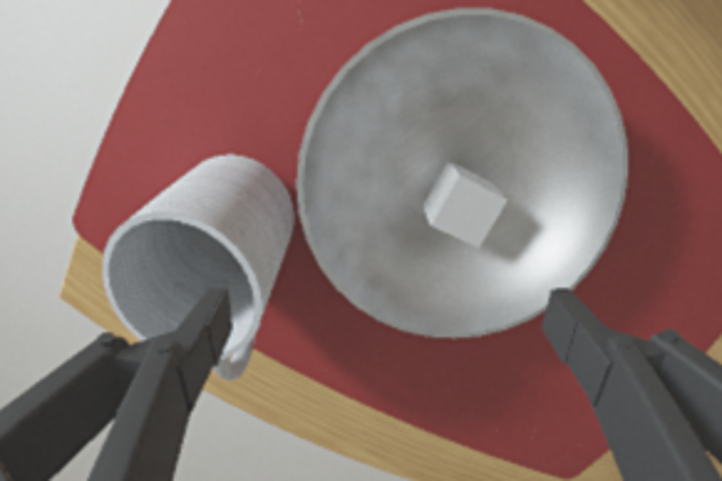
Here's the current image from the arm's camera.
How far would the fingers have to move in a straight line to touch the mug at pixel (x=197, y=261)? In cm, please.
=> 17.5cm, roughly.
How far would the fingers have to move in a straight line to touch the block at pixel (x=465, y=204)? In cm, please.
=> 11.7cm, roughly.
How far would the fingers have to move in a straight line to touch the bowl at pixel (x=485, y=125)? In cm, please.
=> 15.5cm, roughly.
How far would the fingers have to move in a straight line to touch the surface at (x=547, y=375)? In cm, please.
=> 25.4cm, roughly.
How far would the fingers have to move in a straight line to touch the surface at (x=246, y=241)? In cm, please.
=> 8.0cm, roughly.
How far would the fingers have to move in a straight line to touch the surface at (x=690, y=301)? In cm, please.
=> 31.7cm, roughly.
